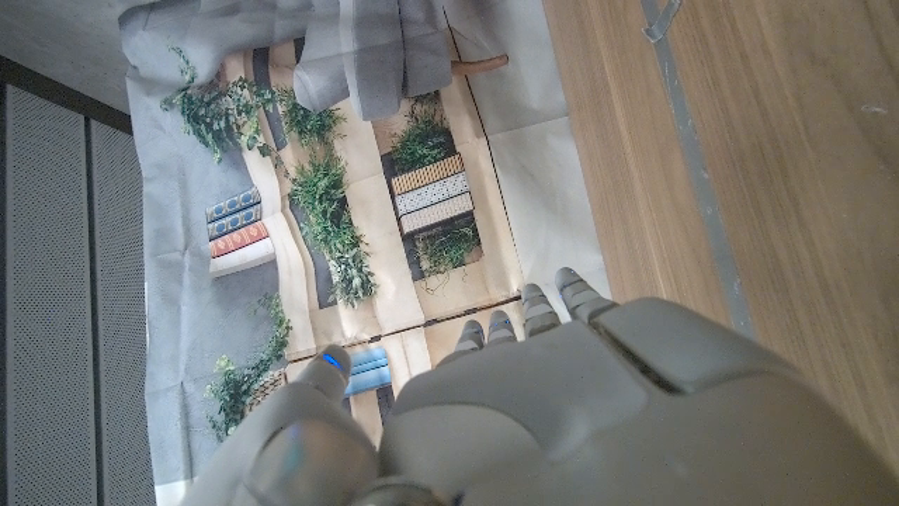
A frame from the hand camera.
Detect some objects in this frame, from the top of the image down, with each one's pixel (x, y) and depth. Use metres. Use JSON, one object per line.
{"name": "gray tape strip", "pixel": [656, 30], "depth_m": 0.234}
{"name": "gray perforated panel", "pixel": [117, 177], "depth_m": 1.222}
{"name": "gray tape strip", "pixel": [722, 253], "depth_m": 0.214}

